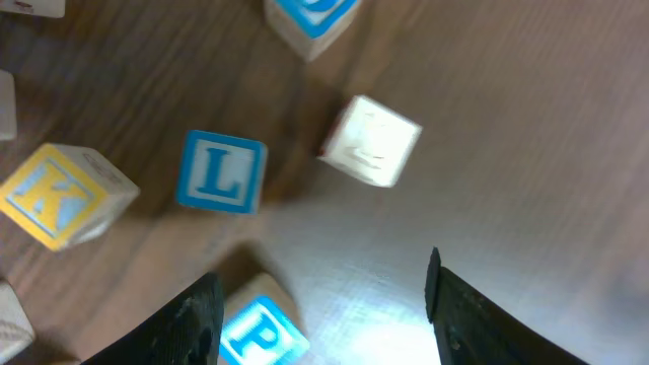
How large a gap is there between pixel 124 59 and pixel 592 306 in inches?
11.16

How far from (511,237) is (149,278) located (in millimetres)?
190

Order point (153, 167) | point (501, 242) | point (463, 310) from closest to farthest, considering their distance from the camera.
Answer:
point (463, 310) → point (153, 167) → point (501, 242)

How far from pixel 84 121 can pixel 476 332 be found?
17.8 cm

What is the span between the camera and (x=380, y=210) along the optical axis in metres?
0.171

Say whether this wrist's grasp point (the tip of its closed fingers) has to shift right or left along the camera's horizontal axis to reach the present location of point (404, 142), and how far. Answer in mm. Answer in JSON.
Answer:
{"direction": "right", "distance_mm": 35}

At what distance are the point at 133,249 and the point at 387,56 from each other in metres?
0.159

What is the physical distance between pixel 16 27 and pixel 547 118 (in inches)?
10.63

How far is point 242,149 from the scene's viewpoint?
0.132 metres

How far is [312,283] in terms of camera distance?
0.550 feet

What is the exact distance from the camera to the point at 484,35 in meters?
0.177

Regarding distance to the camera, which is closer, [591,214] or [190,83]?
[190,83]

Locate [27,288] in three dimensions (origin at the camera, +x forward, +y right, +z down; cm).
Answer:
(15.2, -13.7, 5.0)

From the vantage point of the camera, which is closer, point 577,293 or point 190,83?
point 190,83

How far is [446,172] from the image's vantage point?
0.175 metres

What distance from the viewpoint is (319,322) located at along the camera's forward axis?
0.552 feet

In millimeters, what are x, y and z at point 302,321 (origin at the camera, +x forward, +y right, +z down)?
(167, -9, 72)

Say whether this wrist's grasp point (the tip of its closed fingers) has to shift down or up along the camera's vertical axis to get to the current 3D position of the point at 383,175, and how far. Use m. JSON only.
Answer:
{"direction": "up", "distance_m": 0.037}

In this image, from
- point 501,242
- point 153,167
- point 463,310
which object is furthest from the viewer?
point 501,242

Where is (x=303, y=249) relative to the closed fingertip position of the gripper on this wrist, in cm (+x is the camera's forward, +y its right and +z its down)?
(7.2, -0.9, 0.0)

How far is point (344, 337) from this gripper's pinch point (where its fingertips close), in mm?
89

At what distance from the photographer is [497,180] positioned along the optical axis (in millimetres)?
179

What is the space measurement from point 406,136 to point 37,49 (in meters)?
0.174

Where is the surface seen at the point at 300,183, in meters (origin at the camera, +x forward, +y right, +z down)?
(0.166, -0.010, 0.001)

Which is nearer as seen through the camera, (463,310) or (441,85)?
(463,310)

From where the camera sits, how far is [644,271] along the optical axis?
0.625ft

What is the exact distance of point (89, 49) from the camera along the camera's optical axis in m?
0.154
